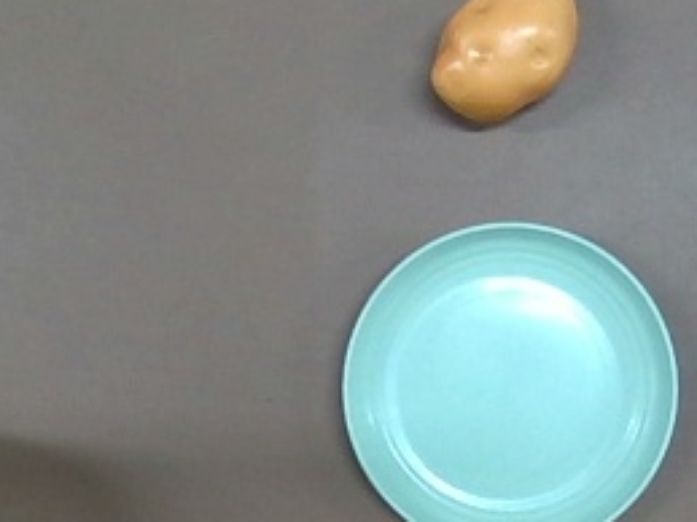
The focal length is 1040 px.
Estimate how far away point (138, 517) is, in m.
0.659
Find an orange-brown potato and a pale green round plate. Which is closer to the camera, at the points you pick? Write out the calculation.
Orange-brown potato: at (507, 47), depth ~ 56.8 cm
Pale green round plate: at (512, 388), depth ~ 63.3 cm
Comparison: 56.8 < 63.3
Closer to the camera: orange-brown potato
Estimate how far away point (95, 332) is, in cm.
64.7
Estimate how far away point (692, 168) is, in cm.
62.3
